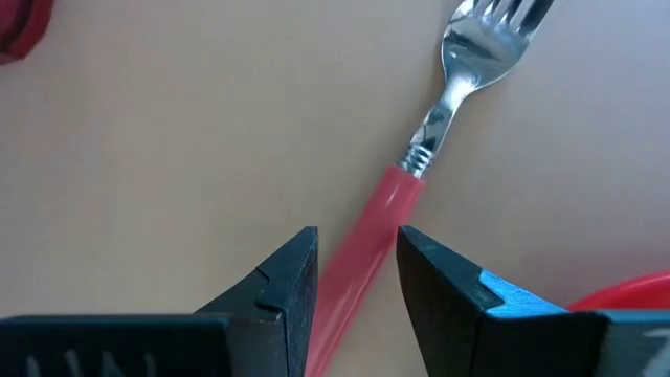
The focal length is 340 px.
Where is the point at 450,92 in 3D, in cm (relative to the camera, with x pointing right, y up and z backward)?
(4.1, 3.3, -11.6)

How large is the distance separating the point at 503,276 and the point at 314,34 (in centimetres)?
11.1

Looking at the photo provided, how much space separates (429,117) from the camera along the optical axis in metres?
0.118

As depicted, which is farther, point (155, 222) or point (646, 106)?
point (155, 222)

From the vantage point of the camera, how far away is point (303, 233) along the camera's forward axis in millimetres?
98

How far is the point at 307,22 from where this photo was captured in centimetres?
13.1

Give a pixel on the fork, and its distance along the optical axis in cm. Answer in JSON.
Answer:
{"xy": [420, 167], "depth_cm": 11.7}

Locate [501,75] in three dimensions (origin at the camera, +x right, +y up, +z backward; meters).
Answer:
(0.057, 0.038, -0.114)

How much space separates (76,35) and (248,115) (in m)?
0.096

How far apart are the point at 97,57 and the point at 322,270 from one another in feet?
0.456

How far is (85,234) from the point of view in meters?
0.154

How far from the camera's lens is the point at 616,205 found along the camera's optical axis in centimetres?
10.7

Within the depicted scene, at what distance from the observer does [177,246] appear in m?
0.143

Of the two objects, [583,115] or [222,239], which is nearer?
[583,115]

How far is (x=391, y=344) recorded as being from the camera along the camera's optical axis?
12.3cm

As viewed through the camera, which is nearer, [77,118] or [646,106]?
[646,106]

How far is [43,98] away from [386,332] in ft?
0.613

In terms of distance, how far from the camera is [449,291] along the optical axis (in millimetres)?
72
